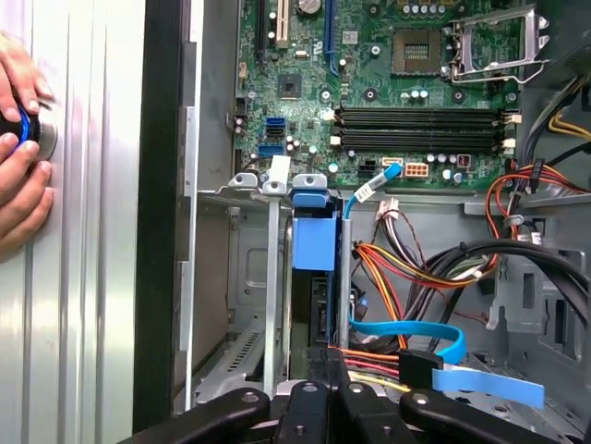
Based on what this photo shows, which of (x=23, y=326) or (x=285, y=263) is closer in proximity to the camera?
(x=285, y=263)

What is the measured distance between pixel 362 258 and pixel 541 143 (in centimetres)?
19.3

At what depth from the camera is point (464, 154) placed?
1.029ft

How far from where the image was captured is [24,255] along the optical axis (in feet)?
1.209

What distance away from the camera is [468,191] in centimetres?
31.8

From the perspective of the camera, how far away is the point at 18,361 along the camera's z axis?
36.9 cm

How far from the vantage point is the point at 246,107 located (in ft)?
1.058

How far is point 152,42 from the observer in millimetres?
175

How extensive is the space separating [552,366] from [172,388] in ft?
0.837

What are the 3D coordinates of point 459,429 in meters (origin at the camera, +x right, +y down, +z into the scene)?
(0.044, 0.054, 0.096)

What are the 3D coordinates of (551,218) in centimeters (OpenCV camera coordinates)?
(18.5, -0.6, 26.1)

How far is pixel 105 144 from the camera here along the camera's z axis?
0.362 m

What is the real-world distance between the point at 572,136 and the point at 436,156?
122 mm

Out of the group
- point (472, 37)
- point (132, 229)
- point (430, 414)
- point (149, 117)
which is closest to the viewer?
point (430, 414)

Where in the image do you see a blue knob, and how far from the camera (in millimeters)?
[26,129], 339 millimeters

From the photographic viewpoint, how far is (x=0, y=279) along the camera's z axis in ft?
1.217

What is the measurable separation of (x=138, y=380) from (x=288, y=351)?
0.246 ft

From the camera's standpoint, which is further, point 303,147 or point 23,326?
point 23,326
